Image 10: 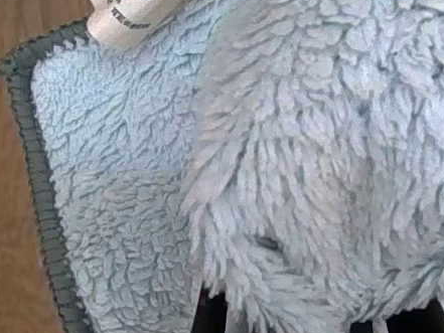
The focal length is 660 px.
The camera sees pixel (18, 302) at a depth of 52.5 cm.
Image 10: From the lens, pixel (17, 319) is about 53.0 cm away.
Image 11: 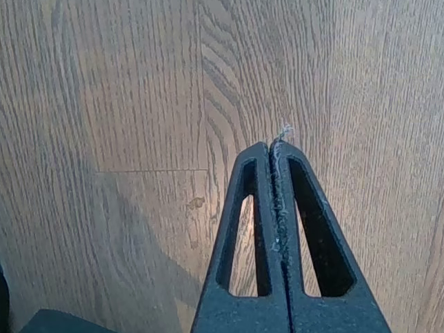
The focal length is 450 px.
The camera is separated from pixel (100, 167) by 48.0 cm.
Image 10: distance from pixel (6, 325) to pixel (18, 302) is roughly 2.6 cm
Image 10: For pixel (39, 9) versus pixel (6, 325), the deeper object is pixel (6, 325).
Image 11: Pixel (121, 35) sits 42.6 cm from the camera.
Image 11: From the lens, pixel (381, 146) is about 44.7 cm away.
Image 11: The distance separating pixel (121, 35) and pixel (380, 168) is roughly 29.0 cm.
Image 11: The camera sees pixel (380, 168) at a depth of 45.5 cm.
